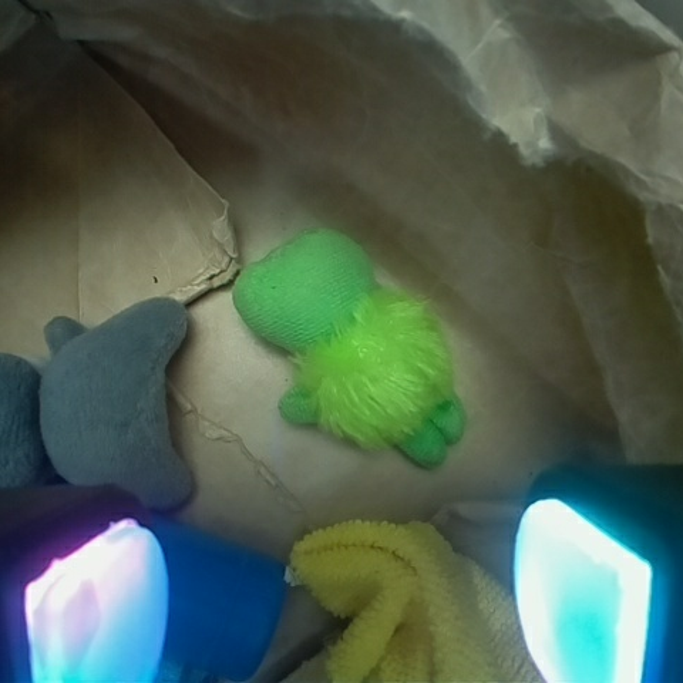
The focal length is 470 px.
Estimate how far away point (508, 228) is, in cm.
12.0
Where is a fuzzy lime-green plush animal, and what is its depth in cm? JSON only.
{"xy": [369, 347], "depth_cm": 11.8}
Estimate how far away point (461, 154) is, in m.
0.11
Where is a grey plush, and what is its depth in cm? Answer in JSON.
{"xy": [106, 434], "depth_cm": 11.2}
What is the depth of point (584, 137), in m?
0.07
